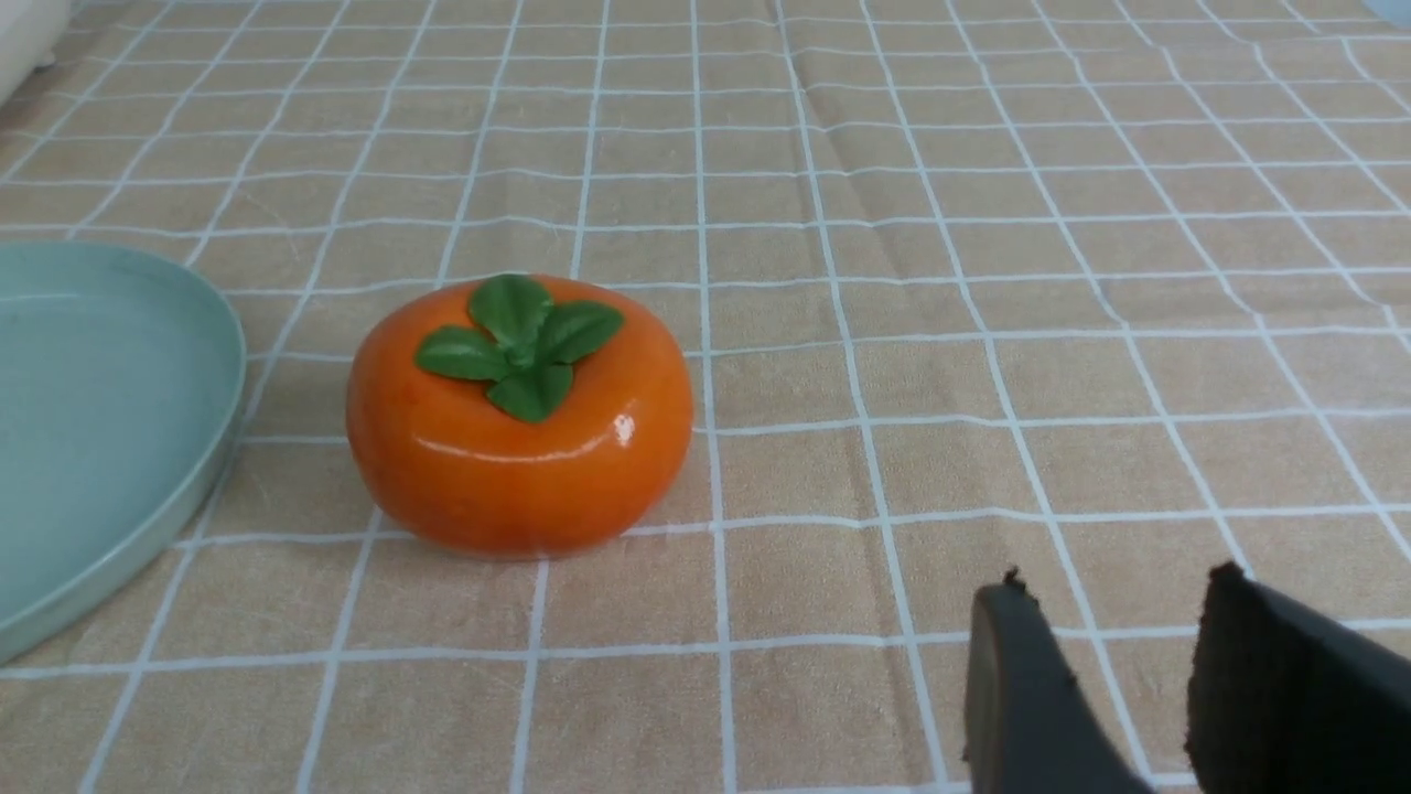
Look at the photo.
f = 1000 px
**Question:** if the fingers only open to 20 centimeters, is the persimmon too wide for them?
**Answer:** No.

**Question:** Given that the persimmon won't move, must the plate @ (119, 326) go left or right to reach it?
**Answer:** Right.

